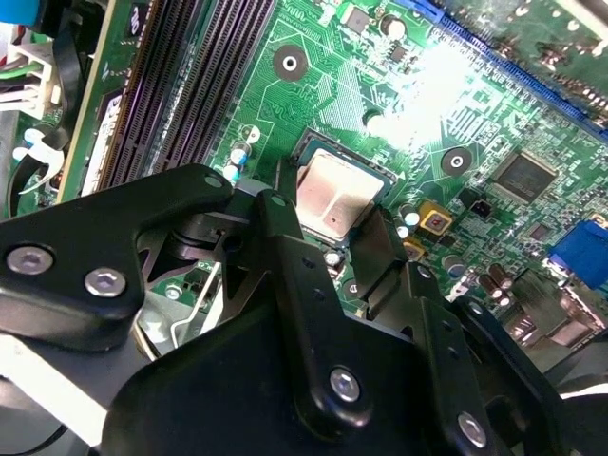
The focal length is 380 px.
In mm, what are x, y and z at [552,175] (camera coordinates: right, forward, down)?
(102, 152, -21)

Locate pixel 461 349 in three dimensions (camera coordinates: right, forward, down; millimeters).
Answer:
(38, 90, 29)

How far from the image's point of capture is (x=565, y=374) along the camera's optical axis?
5.41 inches

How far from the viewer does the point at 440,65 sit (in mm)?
130

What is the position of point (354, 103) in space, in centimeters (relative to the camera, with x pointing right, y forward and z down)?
(1.9, 13.7, -4.5)

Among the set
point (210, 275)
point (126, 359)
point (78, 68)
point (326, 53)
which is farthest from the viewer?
point (210, 275)

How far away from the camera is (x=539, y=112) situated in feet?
0.457

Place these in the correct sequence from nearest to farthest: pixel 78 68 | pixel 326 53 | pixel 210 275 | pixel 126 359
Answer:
1. pixel 126 359
2. pixel 78 68
3. pixel 326 53
4. pixel 210 275

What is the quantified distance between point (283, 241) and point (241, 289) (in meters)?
0.021

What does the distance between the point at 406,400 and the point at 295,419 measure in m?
0.027

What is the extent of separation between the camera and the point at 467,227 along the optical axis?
0.166m

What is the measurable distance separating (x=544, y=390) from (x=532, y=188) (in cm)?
8.8

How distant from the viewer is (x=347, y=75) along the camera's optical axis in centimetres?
13.2

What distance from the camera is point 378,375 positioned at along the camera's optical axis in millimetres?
78

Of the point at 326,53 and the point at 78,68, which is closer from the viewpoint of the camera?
the point at 78,68

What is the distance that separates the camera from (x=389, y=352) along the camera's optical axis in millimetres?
85

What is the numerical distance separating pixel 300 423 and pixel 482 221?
0.442 ft

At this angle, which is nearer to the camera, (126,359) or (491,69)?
(126,359)

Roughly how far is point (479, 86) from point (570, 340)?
109 millimetres

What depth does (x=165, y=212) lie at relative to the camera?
87mm

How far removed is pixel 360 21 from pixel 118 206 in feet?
0.315

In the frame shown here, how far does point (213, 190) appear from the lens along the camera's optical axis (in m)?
0.103

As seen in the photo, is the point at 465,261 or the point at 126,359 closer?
the point at 126,359
